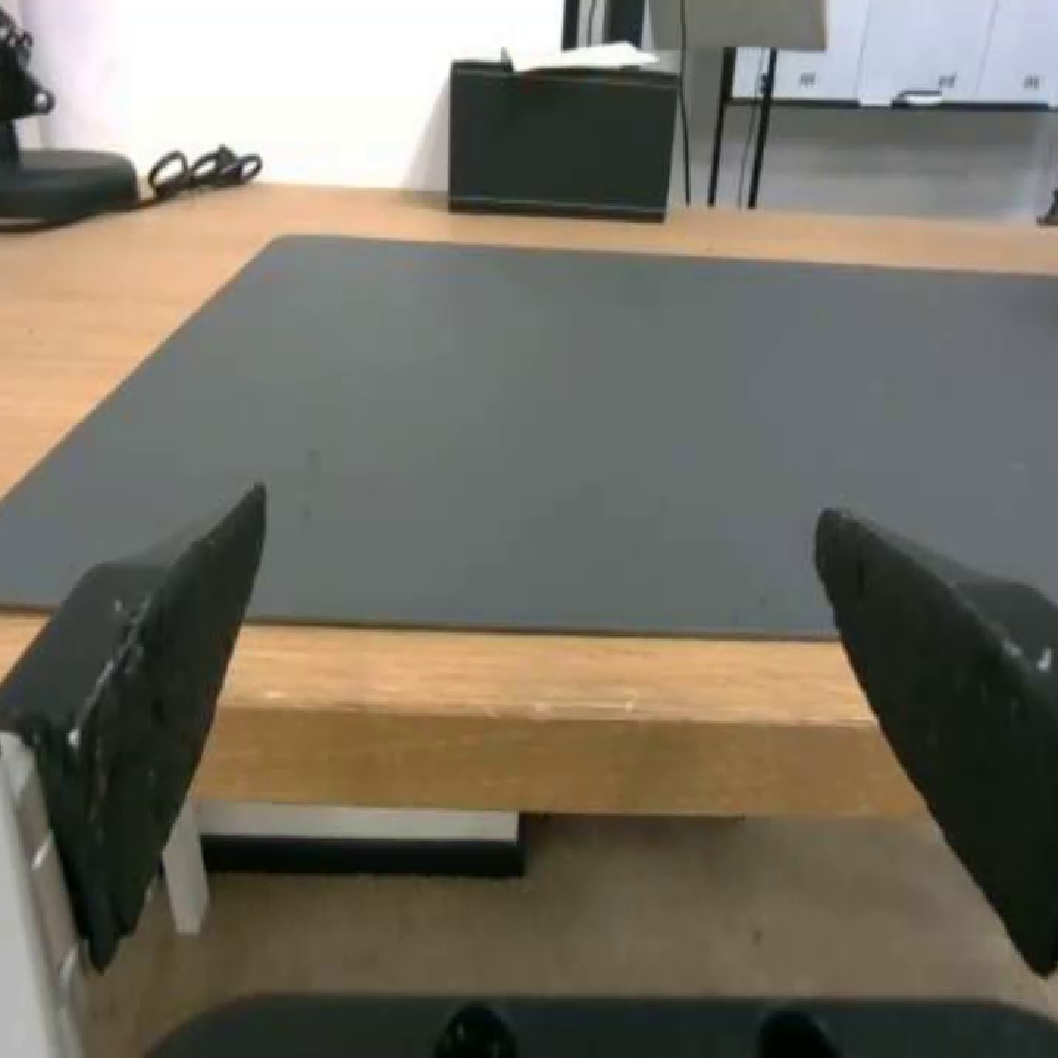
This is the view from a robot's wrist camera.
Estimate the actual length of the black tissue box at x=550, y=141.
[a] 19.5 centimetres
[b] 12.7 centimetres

a

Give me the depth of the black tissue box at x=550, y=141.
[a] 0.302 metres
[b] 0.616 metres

b

